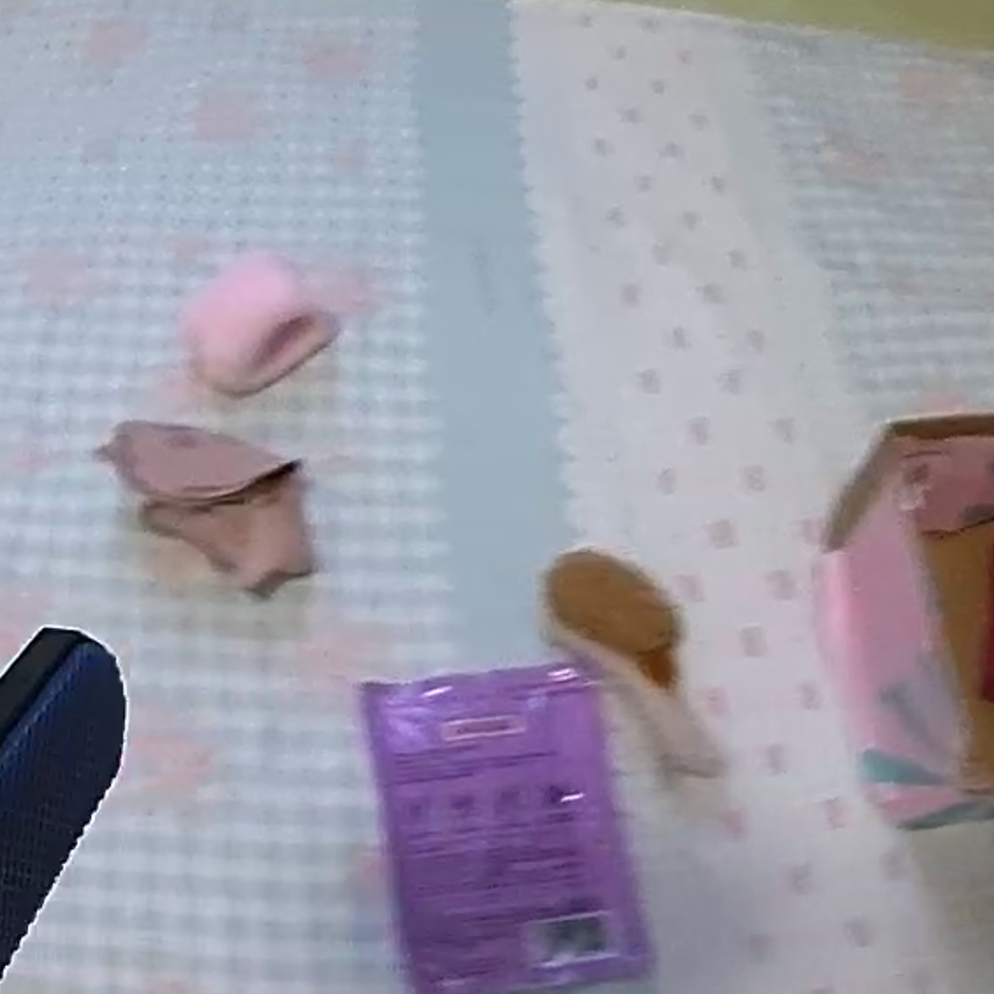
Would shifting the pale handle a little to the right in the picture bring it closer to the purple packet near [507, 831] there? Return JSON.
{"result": "no"}

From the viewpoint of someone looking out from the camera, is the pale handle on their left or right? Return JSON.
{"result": "right"}

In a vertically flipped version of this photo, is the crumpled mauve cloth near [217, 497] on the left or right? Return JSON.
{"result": "left"}

